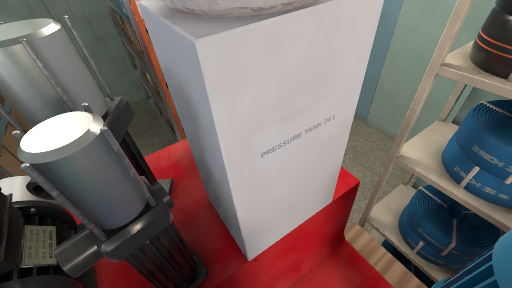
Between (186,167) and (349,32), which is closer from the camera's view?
(349,32)

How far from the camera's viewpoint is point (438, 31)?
67.02 inches

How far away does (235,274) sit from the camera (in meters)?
0.598

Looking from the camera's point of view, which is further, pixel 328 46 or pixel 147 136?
pixel 147 136

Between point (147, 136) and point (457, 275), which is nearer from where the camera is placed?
point (457, 275)

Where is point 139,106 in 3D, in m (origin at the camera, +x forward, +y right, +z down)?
(3.169, -1.563, -0.503)

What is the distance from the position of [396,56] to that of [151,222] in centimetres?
231.7

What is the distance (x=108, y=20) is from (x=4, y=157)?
1.962 meters

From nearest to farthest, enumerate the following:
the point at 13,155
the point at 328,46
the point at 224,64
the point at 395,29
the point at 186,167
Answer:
1. the point at 224,64
2. the point at 328,46
3. the point at 186,167
4. the point at 13,155
5. the point at 395,29

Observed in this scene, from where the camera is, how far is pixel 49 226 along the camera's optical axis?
1.687ft

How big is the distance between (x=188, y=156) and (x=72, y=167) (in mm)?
640

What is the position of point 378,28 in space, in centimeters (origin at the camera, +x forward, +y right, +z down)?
(205.0, 106.4, -100.3)

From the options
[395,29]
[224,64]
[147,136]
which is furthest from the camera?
[147,136]

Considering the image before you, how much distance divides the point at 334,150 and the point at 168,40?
0.393m

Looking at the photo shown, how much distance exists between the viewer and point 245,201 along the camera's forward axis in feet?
1.429

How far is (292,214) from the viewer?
593 millimetres

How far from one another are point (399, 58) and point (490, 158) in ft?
5.427

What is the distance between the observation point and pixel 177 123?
1852 millimetres

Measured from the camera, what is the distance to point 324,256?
95.0cm

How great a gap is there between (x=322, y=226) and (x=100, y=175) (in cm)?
68.4

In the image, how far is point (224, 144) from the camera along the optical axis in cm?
32.5

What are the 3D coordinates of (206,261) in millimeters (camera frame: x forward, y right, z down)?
(611, -128, 304)

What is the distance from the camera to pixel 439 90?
6.103 feet
